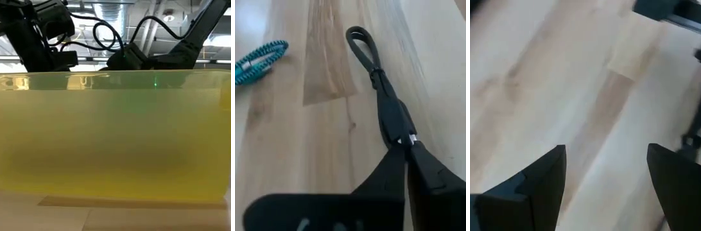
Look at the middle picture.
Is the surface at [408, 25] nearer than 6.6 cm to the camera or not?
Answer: no
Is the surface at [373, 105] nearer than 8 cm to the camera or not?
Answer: no
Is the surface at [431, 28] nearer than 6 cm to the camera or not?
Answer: no
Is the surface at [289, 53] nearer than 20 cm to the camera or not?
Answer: yes
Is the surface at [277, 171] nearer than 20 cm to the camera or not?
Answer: yes
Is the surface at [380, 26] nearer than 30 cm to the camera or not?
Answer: yes
